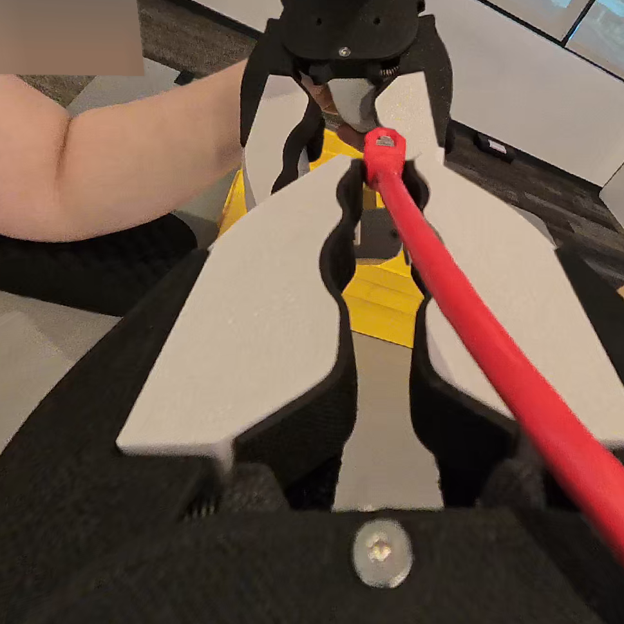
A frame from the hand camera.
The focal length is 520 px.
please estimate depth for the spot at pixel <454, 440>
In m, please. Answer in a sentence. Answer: That's 0.075 m.
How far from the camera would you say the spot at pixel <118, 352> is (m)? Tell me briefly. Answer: Somewhere near 0.085 m.
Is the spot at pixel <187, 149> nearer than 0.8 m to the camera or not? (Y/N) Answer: Y
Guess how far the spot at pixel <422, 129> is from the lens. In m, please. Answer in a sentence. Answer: That's 0.228 m.
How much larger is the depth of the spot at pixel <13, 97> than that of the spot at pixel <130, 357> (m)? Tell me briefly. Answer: Roughly 0.291 m.
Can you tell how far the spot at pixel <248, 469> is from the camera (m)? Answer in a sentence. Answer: It's about 0.069 m away.
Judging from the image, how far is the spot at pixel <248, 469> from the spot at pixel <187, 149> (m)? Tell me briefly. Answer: Around 0.362 m.
